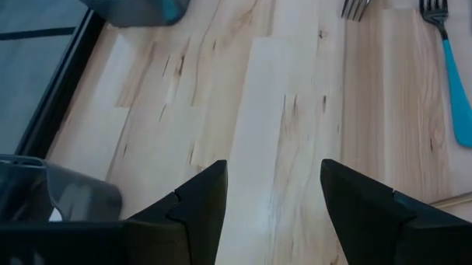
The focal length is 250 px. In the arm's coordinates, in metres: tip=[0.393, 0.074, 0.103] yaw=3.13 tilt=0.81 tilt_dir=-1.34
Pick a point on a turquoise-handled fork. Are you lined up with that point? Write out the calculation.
Turquoise-handled fork: at (469, 133)
Going straight down, the gripper lands at: (297, 204)
Offset right in the picture ~ 0.132 m
Offset up in the picture ~ 0.047 m
Picture right, in the arm's axes = (cos(yaw), sin(yaw)) = (cos(3.13), sin(3.13)) = (-1.000, 0.012)
Picture up, in the arm's axes = (-sin(yaw), cos(yaw)) = (-0.012, -1.000)
Move = offset right * picture right + offset up * picture up = 0.132 * (-1.000, 0.012) + 0.047 * (-0.012, -1.000) = (-0.133, -0.045) m
Target = tip + move = (0.393, 0.074) + (-0.133, -0.045) = (0.260, 0.029) m
Distance to move = sqrt((-0.133)**2 + (-0.045)**2) = 0.140 m
Lined up (within 0.02 m)? 0.140 >= 0.02, so no
